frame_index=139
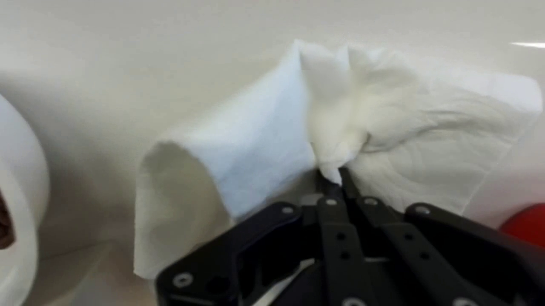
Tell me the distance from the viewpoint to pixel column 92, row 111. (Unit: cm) 16.0
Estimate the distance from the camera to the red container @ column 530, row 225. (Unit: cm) 17.4
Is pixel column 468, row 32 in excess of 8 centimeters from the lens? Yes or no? yes
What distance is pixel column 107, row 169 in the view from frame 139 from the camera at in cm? 17.3
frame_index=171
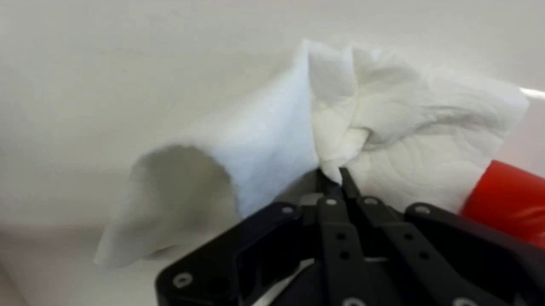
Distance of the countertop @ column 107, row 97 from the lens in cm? 14.2
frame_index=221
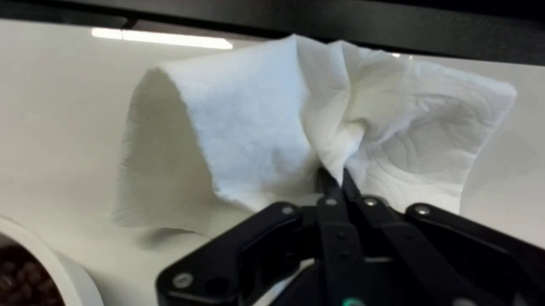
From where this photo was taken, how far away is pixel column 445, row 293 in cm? 7.3
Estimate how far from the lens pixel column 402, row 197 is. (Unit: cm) 16.3
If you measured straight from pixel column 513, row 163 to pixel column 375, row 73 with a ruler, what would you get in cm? 9.9
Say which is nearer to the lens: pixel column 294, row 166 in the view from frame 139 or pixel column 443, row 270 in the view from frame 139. pixel column 443, row 270 in the view from frame 139
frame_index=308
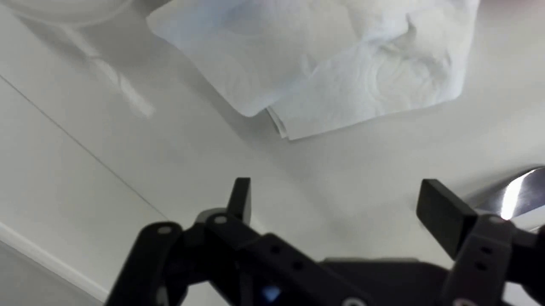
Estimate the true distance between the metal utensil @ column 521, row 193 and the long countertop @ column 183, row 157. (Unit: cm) 31.9
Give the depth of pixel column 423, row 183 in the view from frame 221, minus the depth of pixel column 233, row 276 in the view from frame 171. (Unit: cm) 7.8
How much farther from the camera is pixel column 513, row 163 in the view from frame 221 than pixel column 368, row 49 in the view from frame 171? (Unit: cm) 3.1
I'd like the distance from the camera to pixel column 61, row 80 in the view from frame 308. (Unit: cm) 26.8
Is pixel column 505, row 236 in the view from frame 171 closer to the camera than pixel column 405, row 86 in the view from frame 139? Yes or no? yes
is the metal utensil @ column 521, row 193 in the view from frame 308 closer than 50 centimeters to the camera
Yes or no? yes
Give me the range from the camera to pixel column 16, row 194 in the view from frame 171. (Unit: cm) 15.6
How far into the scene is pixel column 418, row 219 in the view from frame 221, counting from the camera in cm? 11.6
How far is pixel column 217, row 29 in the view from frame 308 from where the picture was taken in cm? 22.1
